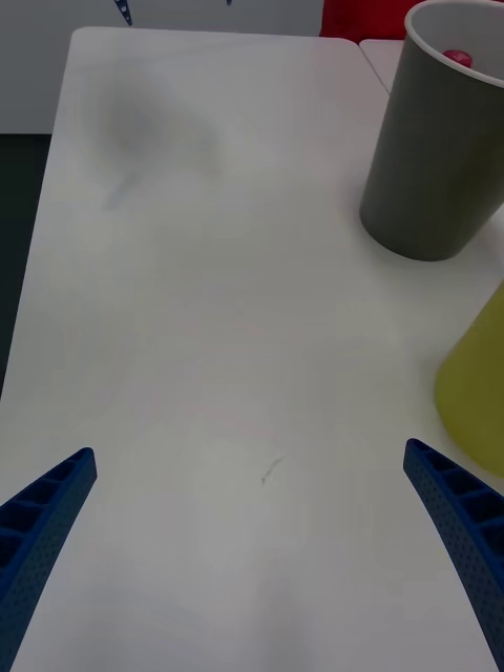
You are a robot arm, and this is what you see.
What's the 3D distance the spot at pixel column 238, row 1 to the spot at pixel column 272, row 603? No need to be exact. -> Looks like 68 inches.
What is the distance between the spot at pixel column 408, row 39 and the spot at pixel column 19, row 26, measured point to point? No need to be exact. -> Roughly 64 inches.
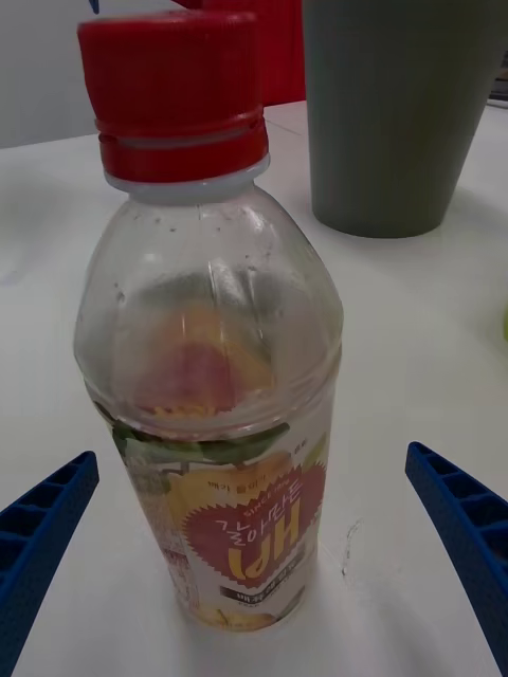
What's the 3D distance the spot at pixel column 73, row 658 to the spot at pixel column 291, row 88? No need to be exact. -> Looks like 44 inches.
What is the distance between the spot at pixel column 195, row 157 and the spot at pixel column 384, row 161, measured point to point? No need to be exact. -> Roughly 15 inches.
